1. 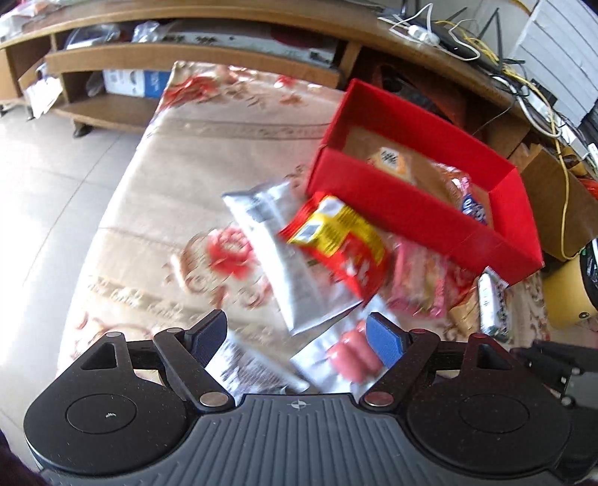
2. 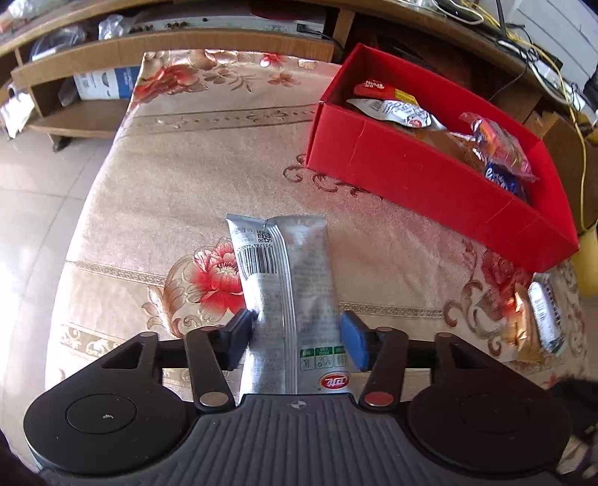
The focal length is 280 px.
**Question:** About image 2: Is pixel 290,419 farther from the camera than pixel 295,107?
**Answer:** No

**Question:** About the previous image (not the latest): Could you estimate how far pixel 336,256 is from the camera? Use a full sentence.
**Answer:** From where the picture was taken, pixel 336,256 is about 21.7 centimeters away.

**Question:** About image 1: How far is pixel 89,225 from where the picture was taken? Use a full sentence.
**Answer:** Pixel 89,225 is at a depth of 48.3 centimeters.

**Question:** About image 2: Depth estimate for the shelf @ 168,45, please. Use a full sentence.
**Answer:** The z-distance from the camera to the shelf @ 168,45 is 28.2 centimeters.

